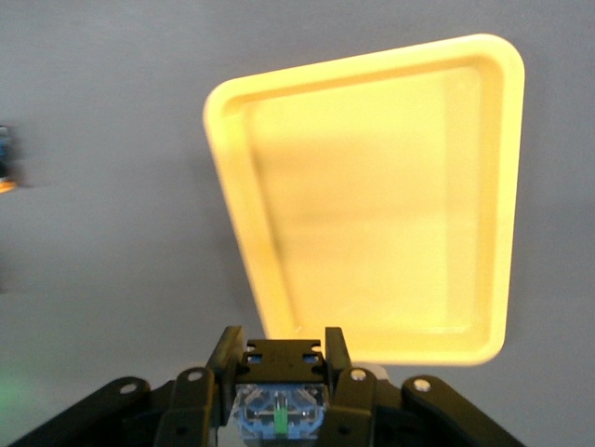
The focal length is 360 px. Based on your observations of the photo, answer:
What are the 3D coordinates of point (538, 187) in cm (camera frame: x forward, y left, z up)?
(32.4, -21.7, 3.4)

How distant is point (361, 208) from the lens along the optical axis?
0.36m

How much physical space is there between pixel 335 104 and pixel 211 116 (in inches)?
4.39

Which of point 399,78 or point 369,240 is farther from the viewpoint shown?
point 369,240

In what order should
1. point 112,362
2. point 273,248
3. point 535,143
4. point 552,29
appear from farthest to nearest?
point 112,362, point 273,248, point 535,143, point 552,29

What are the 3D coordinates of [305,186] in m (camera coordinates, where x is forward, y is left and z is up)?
(0.366, -0.005, 0.039)

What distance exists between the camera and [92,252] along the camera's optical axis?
1.549ft

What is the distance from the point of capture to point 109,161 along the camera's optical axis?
404mm

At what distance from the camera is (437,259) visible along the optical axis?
375 millimetres

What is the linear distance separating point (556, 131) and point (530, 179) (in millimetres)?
44

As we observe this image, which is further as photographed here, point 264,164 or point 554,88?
point 264,164

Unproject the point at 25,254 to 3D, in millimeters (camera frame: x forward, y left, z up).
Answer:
(498, 384, -42)

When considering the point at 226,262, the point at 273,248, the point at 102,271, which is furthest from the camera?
the point at 102,271

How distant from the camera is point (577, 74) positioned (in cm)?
28.0

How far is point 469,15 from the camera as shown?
0.28m

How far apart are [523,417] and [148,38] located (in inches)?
23.92

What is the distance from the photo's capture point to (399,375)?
1.514 feet

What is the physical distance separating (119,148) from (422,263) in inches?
13.83

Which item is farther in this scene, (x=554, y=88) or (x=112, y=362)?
(x=112, y=362)

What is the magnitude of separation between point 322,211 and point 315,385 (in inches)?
10.37

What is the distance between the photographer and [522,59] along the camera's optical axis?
0.28 metres

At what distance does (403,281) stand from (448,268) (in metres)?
0.05

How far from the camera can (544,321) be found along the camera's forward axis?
1.260 feet
